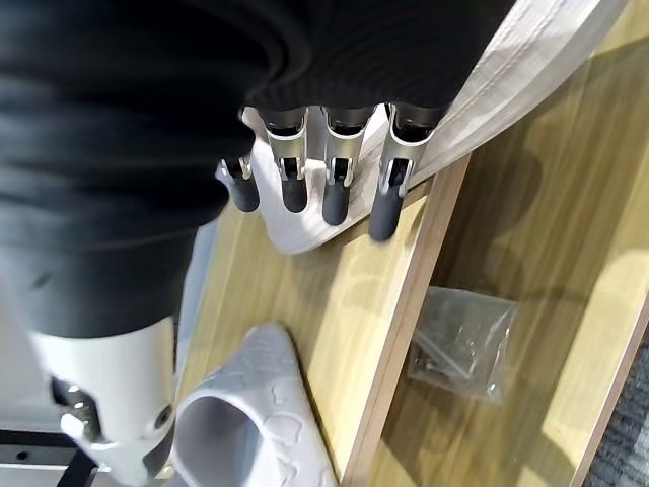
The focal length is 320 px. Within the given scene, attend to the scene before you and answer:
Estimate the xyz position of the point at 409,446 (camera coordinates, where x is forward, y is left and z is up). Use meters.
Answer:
(0.373, -0.116, -0.218)

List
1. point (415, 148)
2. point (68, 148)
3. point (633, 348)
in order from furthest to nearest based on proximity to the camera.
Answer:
point (633, 348) → point (415, 148) → point (68, 148)

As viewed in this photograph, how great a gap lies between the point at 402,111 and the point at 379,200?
43mm

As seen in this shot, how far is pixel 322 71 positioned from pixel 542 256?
0.304 m

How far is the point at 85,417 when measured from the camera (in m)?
0.067

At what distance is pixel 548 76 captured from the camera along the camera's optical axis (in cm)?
10.9

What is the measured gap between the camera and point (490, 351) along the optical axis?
0.312 meters

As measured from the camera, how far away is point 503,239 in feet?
1.033

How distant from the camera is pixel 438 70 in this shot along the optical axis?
2.74 inches

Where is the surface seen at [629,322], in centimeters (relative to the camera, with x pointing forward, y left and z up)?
(23.5, -23.7, -4.7)

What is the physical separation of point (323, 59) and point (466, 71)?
0.115ft

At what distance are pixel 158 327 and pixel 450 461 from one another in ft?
1.231

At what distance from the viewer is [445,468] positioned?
0.337 metres

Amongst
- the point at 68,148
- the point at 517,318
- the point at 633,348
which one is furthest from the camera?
the point at 517,318

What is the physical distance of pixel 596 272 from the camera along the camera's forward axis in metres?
0.255

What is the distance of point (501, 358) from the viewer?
0.997 ft

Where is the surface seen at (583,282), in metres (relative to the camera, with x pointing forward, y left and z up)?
(0.261, -0.223, -0.019)

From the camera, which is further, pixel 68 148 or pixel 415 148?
pixel 415 148

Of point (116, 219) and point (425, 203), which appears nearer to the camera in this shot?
point (116, 219)

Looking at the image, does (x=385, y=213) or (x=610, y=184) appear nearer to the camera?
(x=385, y=213)

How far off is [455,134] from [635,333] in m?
0.236

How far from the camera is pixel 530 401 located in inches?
11.09

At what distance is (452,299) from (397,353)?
0.223 metres
